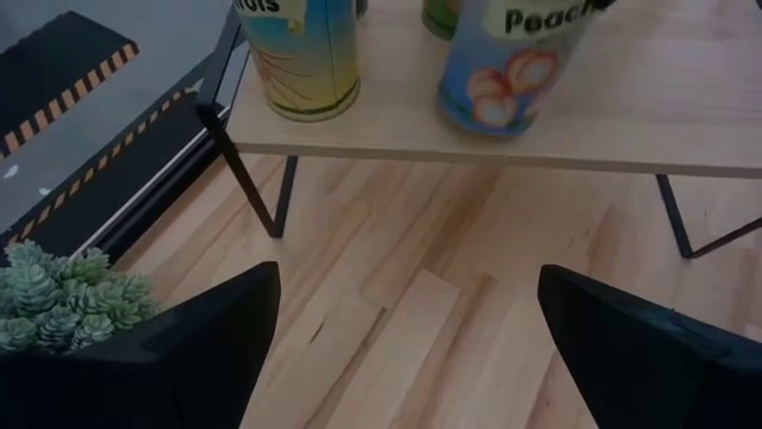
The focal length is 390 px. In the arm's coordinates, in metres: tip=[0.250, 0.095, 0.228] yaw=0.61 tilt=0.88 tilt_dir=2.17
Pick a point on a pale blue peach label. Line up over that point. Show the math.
Pale blue peach label: pixel (512, 60)
Going straight down, the gripper lands at: (396, 390)
Error right in the picture ≈ 0.058 m
Error up in the picture ≈ 0.133 m
Picture right, in the arm's axes = (cos(yaw), sin(yaw)) = (cos(0.61), sin(0.61)) = (0.820, 0.573)
Picture up, in the arm's axes = (-sin(yaw), cos(yaw)) = (-0.573, 0.820)
Move = error right × picture right + error up × picture up = 0.058 × (0.820, 0.573) + 0.133 × (-0.573, 0.820) = (-0.029, 0.142) m
Target = tip + move = (0.250, 0.095) + (-0.029, 0.142) = (0.221, 0.237) m
Length of the move = √((-0.029)² + 0.142²) = 0.145 m
Lined up to begin with (within 0.02 m)? 0.145 ≥ 0.02, so no
